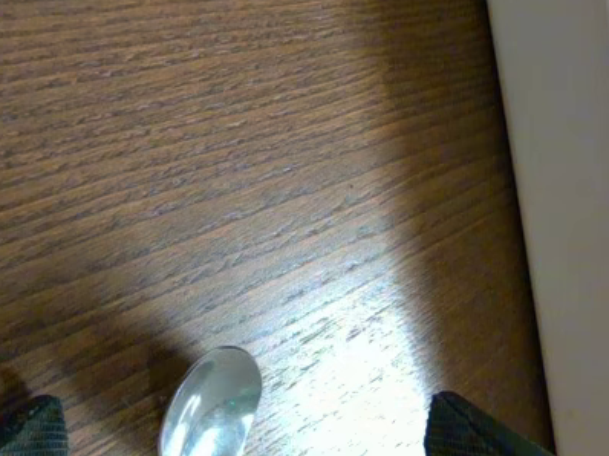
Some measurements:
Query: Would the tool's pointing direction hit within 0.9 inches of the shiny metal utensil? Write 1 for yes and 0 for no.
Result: 1
